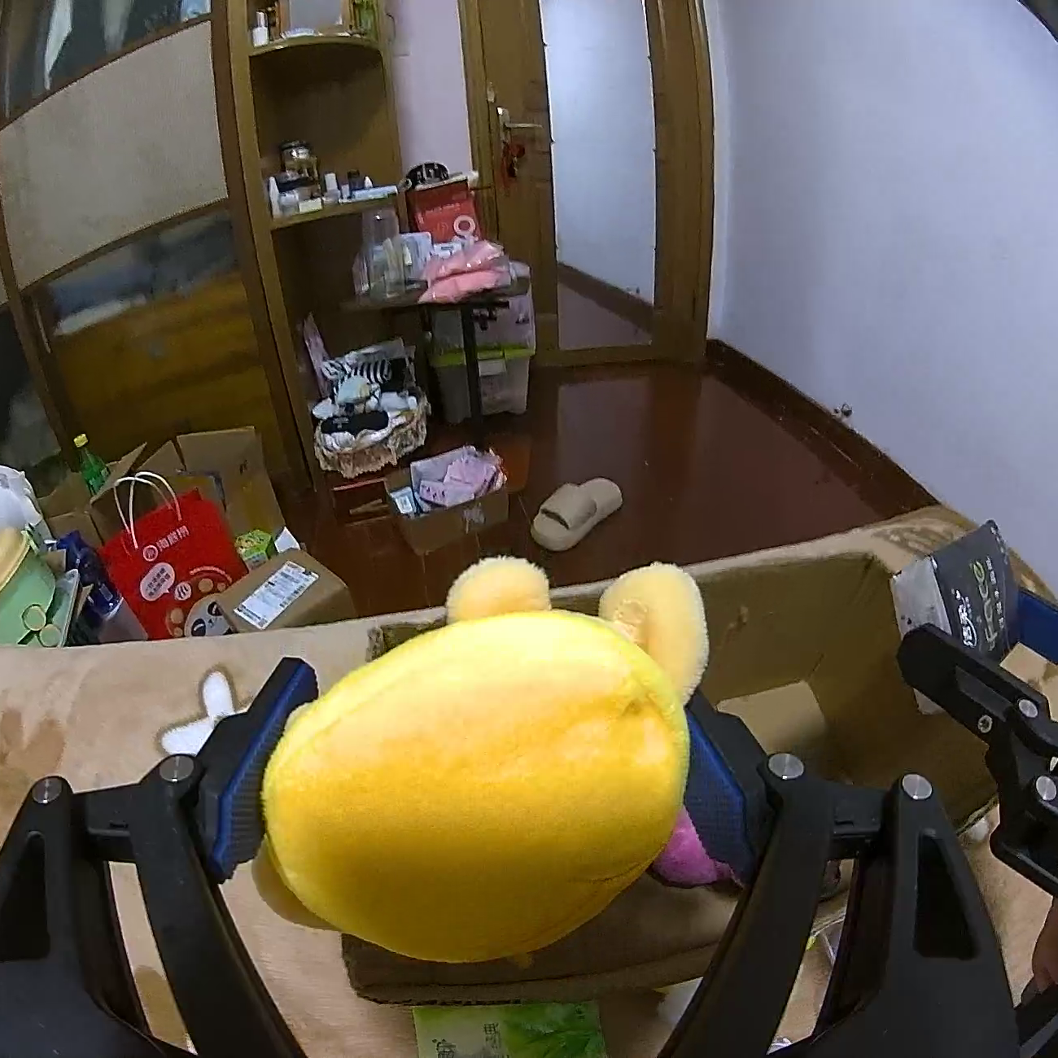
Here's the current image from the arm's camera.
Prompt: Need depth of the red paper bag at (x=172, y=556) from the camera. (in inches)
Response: 28.4 inches

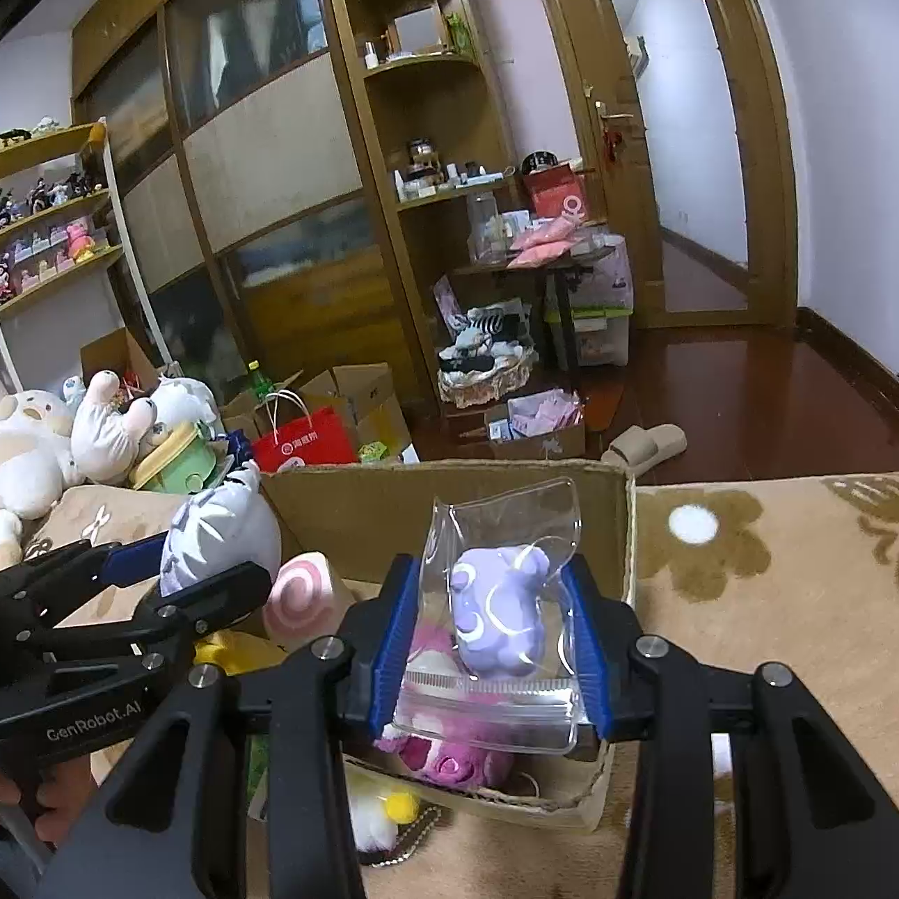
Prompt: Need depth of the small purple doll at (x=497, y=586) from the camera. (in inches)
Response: 4.2 inches

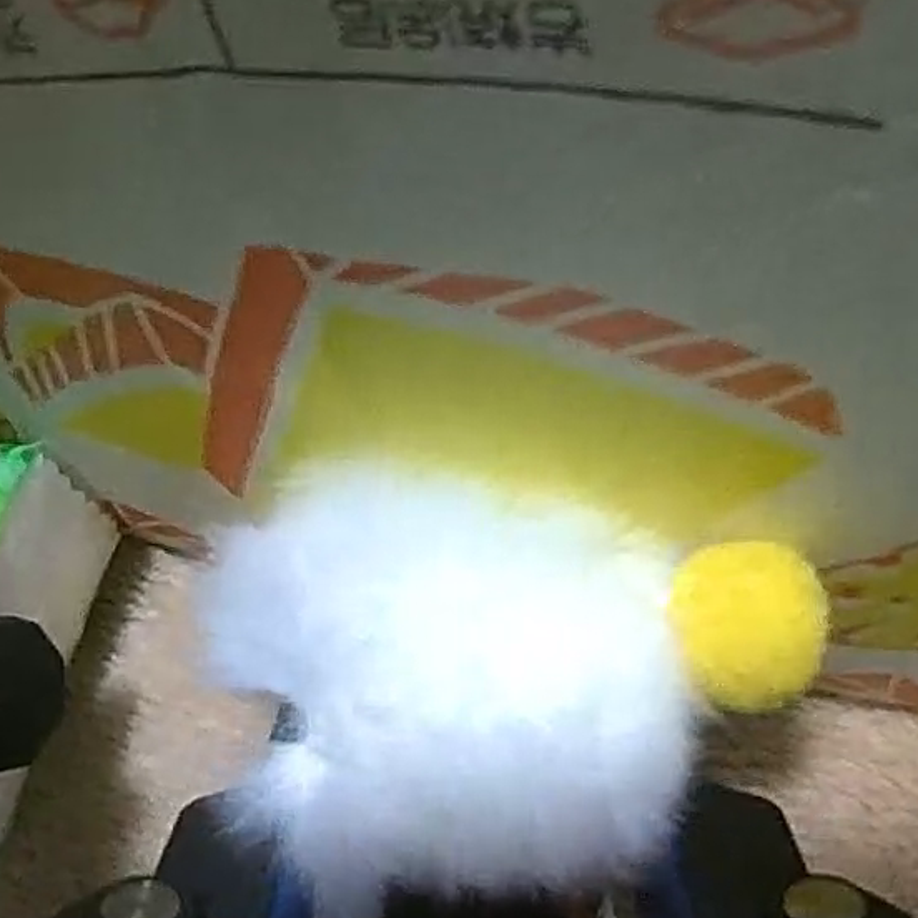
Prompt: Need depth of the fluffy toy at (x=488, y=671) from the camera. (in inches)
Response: 3.2 inches

